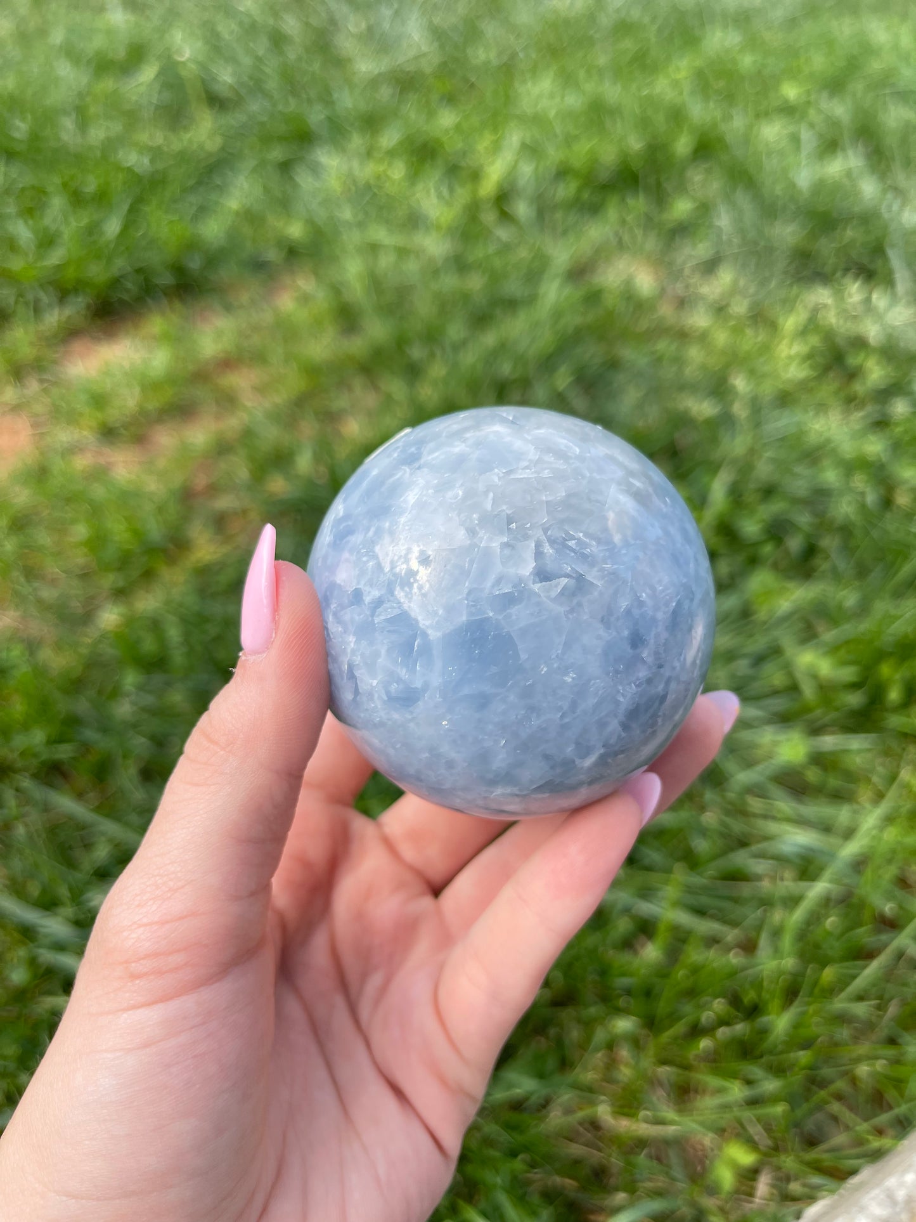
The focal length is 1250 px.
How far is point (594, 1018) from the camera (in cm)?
26.5
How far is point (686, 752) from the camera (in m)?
0.257
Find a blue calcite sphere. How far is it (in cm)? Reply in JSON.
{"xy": [511, 609], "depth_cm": 19.4}
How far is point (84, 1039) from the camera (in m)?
0.196
